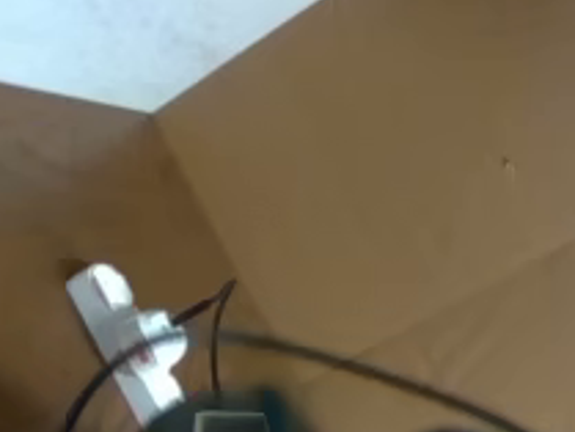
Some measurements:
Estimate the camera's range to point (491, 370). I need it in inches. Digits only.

42.5

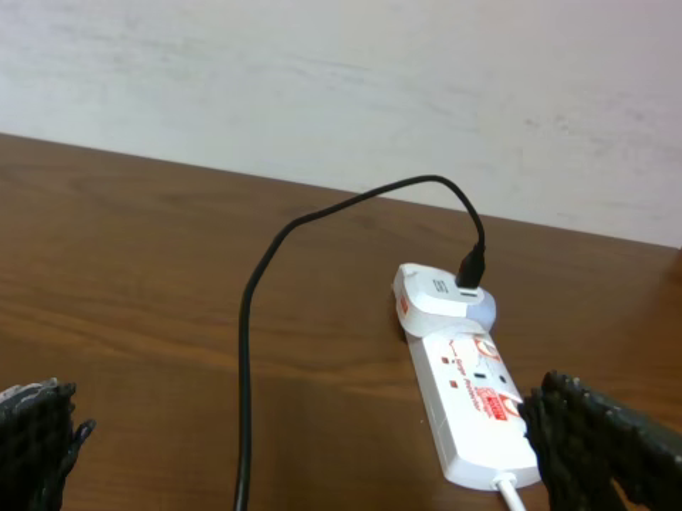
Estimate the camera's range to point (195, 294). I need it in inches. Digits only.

14.5

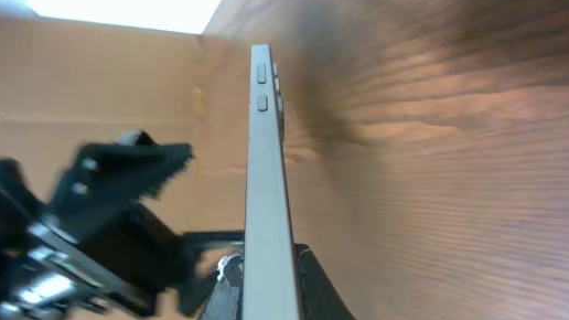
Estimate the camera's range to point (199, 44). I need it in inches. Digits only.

32.9

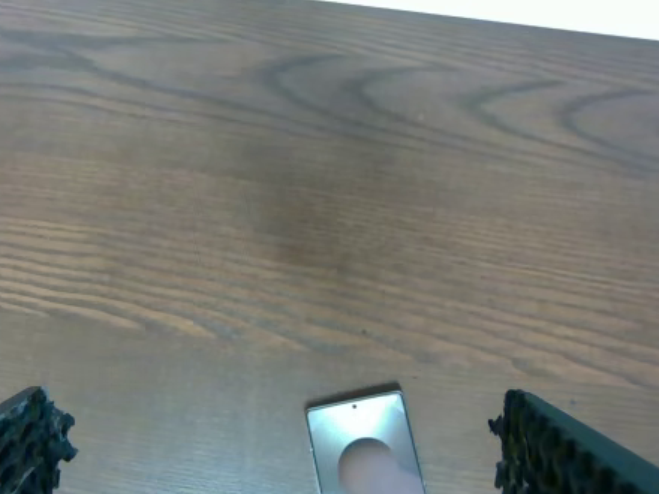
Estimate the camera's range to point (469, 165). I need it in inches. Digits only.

18.0

